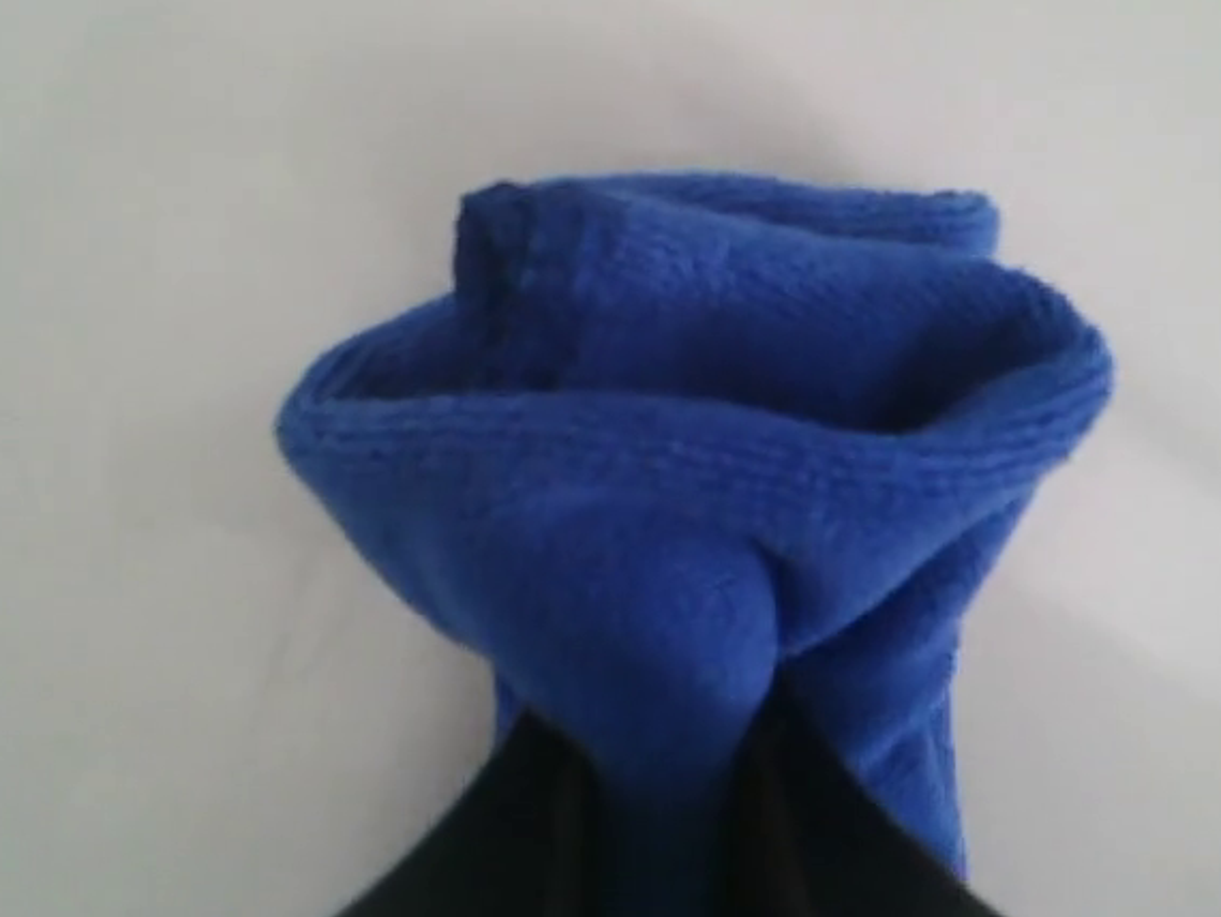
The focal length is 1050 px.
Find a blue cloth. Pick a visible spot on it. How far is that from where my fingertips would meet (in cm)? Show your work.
Where the fingertips would meet: at (662, 732), depth ≈ 12.0 cm
Blue cloth: at (710, 446), depth ≈ 7.9 cm
Ahead = object depth - fingertip depth = 7.9 - 12.0 = -4.1 cm
Right of the fingertips ≈ 0.4 cm
Down from the fingertips ≈ -3.2 cm
Distance = √(ahead² + right² + down²) = √((-4.1)² + 0.4² + (-3.2)²) = 5.2 cm
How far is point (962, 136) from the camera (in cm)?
13.2
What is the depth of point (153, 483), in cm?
13.1
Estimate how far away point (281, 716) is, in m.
0.143
